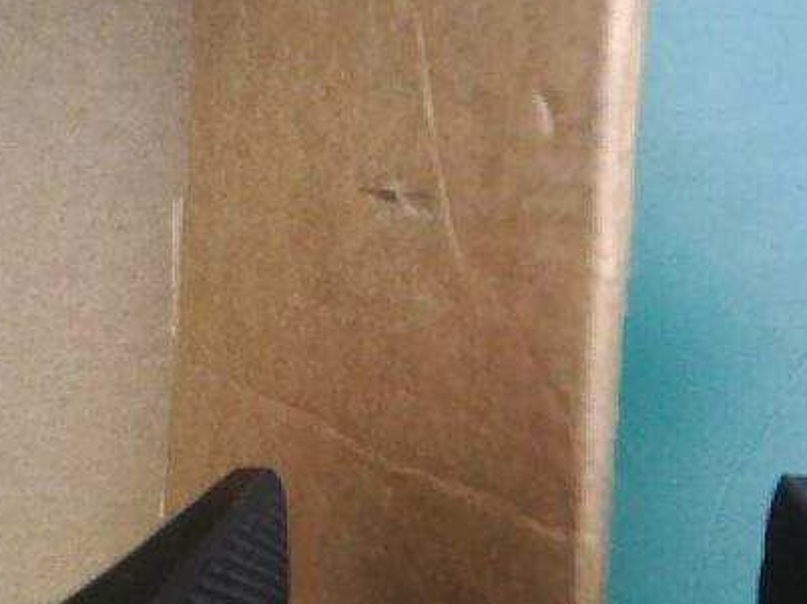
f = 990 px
Aligning the claw with the box at [352, 289] in the gripper's own frame takes 2.3 cm to the left and 2.6 cm up.
The gripper's remaining advance to be level with the box at [352, 289] is 1.9 cm.
